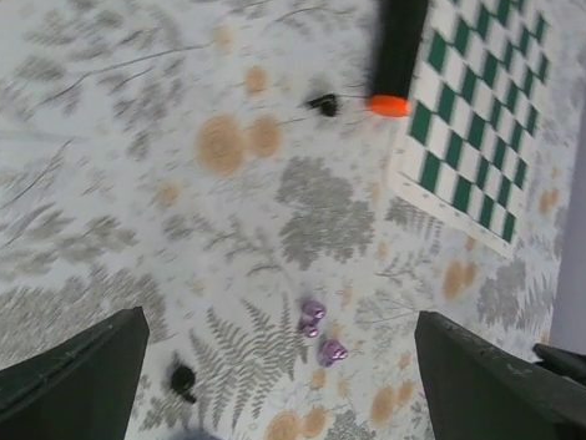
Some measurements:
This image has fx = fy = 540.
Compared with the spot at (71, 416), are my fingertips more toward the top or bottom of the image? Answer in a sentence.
The fingertips are nearer the top of the image than the spot at (71, 416).
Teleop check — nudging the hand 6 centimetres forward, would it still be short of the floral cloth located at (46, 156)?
yes
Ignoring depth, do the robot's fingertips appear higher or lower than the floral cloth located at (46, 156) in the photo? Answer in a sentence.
The robot's fingertips are lower in the photo.
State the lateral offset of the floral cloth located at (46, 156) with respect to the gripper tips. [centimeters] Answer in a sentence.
The lateral move that lines the hand up with the floral cloth located at (46, 156) is 12.3 centimetres to the left.
